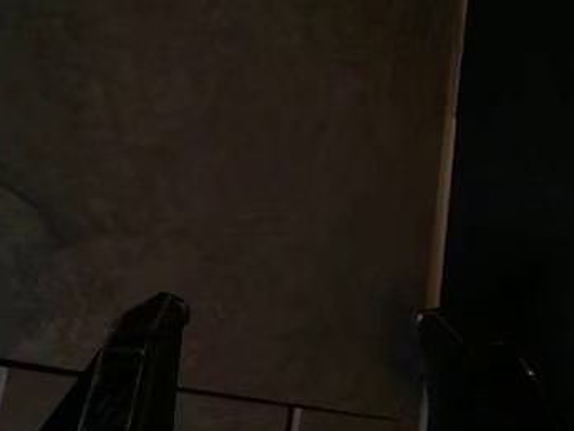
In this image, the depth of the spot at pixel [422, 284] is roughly 71.9 cm.
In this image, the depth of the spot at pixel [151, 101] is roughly 35.8 cm.
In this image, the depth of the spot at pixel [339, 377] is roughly 54.3 cm.
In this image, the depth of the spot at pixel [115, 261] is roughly 33.1 cm.
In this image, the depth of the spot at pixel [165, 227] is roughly 36.4 cm.
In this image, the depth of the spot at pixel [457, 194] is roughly 85.8 cm.
